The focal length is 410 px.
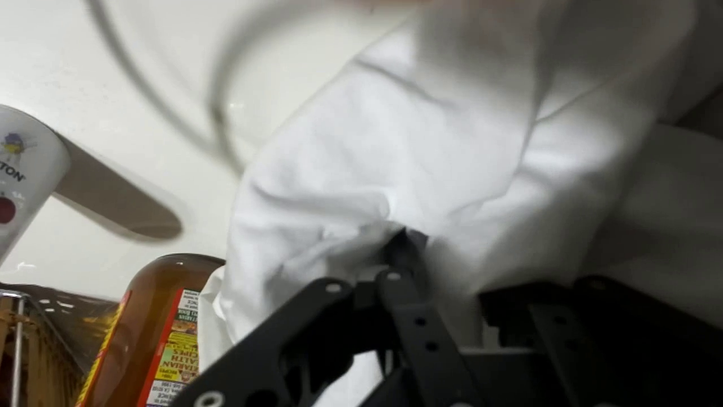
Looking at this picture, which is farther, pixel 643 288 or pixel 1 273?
pixel 1 273

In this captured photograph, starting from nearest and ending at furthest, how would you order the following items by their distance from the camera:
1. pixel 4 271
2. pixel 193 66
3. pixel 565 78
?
pixel 565 78 < pixel 193 66 < pixel 4 271

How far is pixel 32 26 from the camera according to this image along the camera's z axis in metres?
0.136

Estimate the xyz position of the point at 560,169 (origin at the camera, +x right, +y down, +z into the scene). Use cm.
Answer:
(5.7, -1.0, 12.0)

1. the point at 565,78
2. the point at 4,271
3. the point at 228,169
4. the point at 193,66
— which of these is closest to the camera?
the point at 565,78

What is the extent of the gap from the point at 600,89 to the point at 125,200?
0.203 m

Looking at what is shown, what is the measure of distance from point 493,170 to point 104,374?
191 mm

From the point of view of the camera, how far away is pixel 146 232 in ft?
0.724

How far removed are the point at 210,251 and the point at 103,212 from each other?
0.055m

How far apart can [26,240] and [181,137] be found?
0.139 m

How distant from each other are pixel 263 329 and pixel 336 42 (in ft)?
0.297

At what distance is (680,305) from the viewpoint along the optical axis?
0.118m

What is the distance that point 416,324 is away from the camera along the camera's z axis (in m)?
0.096

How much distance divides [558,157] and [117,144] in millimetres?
168

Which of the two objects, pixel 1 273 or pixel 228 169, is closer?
pixel 228 169

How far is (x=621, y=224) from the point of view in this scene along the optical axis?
129 mm

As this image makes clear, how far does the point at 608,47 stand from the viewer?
11.8cm

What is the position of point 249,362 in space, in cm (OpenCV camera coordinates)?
(-2.5, 3.4, 9.0)

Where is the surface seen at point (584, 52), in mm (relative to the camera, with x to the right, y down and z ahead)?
(63, -44, 119)

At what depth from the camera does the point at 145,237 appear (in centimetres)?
22.4

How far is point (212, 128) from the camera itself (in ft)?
0.539

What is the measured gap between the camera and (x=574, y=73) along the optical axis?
0.120 m
